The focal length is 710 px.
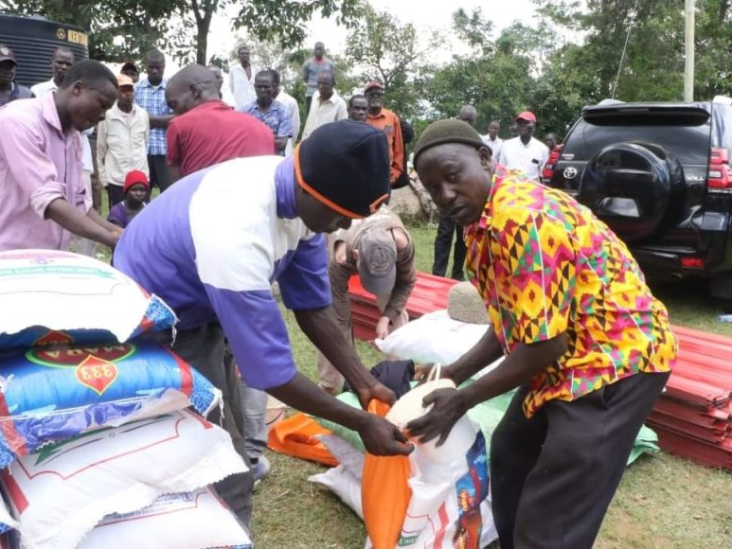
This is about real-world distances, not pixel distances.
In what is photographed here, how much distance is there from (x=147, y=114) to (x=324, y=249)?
4.95m

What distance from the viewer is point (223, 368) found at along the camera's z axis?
8.11 feet

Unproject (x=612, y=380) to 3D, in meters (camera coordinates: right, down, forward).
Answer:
(0.66, 0.29, 1.91)

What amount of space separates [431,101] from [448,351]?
23.6 m

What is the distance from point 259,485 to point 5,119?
1920 mm

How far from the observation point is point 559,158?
7015 mm

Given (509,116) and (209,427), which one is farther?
(509,116)

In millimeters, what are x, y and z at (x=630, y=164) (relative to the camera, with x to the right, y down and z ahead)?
(2185, -912, 5853)

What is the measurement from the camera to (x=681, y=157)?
598cm

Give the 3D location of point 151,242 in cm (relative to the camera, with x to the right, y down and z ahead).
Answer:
(-59, -9, 199)

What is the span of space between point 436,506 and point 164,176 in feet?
17.3

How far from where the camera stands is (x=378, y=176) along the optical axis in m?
1.75

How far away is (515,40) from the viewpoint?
97.2ft

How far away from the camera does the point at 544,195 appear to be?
1852 millimetres

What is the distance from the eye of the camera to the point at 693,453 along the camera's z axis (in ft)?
11.9

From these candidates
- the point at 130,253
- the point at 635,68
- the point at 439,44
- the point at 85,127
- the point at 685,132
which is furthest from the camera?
the point at 439,44

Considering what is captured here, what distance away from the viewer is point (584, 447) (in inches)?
75.8

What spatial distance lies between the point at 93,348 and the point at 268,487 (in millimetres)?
1742

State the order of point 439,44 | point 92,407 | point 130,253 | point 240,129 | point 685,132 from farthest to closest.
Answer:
point 439,44 → point 685,132 → point 240,129 → point 130,253 → point 92,407

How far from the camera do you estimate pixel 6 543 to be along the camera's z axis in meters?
1.74

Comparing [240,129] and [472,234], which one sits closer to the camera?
[472,234]

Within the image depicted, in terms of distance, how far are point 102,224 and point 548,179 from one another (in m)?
5.18
